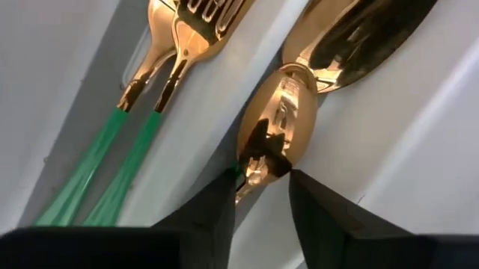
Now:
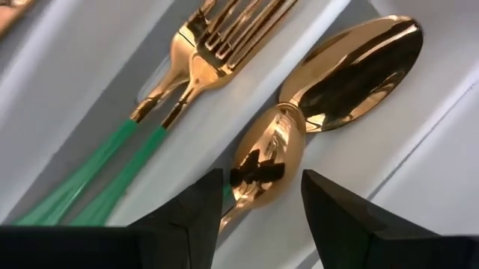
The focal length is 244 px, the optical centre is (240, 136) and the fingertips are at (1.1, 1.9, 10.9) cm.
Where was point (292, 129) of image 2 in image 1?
[301, 92]
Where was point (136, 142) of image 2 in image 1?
[131, 132]
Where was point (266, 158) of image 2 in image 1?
[275, 127]
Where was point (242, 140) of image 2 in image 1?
[247, 112]
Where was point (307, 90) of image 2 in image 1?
[317, 44]
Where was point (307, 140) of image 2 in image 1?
[320, 101]
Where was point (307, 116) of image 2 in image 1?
[318, 75]
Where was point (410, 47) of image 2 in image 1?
out of view
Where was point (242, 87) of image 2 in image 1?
[239, 52]
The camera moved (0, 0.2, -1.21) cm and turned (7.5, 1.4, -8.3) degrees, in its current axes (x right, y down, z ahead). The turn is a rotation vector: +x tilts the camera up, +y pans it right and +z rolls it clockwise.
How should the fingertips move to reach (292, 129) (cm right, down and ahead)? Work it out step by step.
Same point in image 1: (301, 92)
Lens distortion: small
Corrected for the turn = (301, 92) rotated by (-7.5, -1.4, 8.3) degrees = (297, 133)
Parallax in x = 297 - 292 = 5 px, too small to triangulate
Estimated depth ≈ 10.6 cm
Right of the camera = (x - centre x) × depth / focal length = (292 - 240) × 10.6 / 244 = 2.3 cm
Down from the camera = (y - centre y) × depth / focal length = (129 - 136) × 10.6 / 244 = -0.3 cm
Offset = (right, down, depth) - fingertips = (2.3, -0.3, 10.6) - (1.1, 1.9, 10.9) = (1.2, -2.2, -0.3) cm
If I closed now, would that point be between the fingertips? no
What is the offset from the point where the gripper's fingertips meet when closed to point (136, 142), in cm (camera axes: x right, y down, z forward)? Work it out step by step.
Same point in image 1: (131, 132)
Lens distortion: small
Corrected for the turn = (131, 132) rotated by (-7.5, -1.4, 8.3) degrees = (123, 148)
Parallax in x = 123 - 136 = -13 px
Pixels from centre = 123 - 240 = -117 px
Depth = (focal length × move right - pixels from centre × move ahead) / parallax = (244 × 0 - (-117) × (-1.21)) / (-13) = (0 - 141.57) / (-13) = -141.57 / (-13) = 10.9 cm
Right of the camera = (x - centre x) × depth / focal length = (136 - 240) × 10.9 / 244 = -4.6 cm
Down from the camera = (y - centre y) × depth / focal length = (142 - 136) × 10.9 / 244 = 0.3 cm
Offset = (right, down, depth) - fingertips = (-4.6, 0.3, 10.9) - (1.1, 1.9, 10.9) = (-5.7, -1.6, 0.0) cm
If I closed now, would that point be between the fingertips? no
